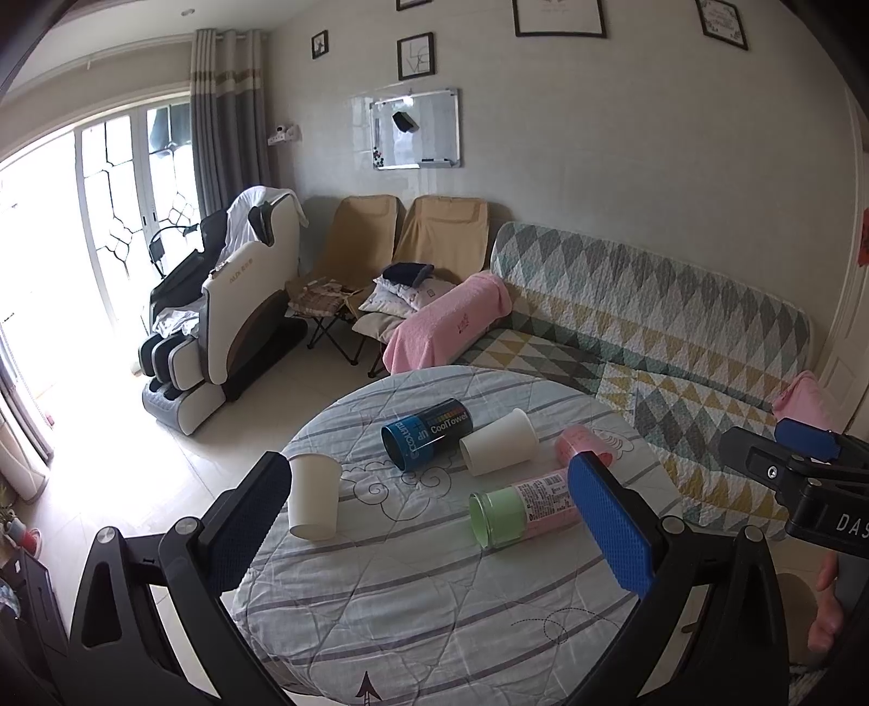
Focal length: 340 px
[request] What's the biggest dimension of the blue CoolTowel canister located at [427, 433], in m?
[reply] I'd say 0.119 m.
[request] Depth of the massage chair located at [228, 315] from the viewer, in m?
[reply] Maybe 1.438 m.
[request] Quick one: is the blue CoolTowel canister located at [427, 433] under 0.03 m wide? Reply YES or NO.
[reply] NO
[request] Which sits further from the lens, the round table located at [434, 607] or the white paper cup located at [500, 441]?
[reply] The white paper cup.
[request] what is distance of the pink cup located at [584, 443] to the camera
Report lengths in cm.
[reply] Maybe 37.4 cm.
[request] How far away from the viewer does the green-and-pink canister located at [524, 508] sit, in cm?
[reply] Roughly 30.3 cm.
